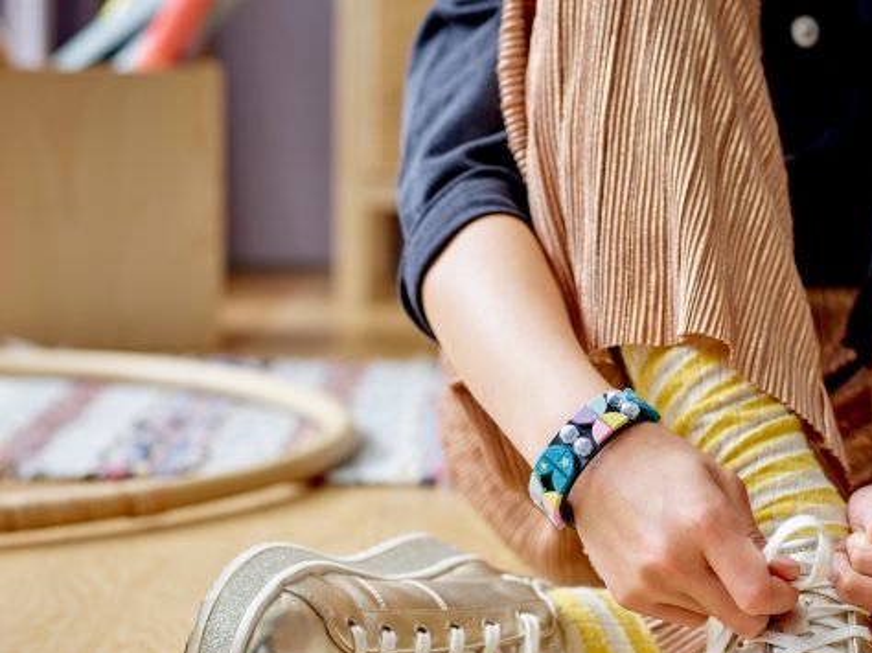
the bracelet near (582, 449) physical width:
1.6 cm
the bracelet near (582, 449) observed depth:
92.1 cm
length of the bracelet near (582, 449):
5.5 cm
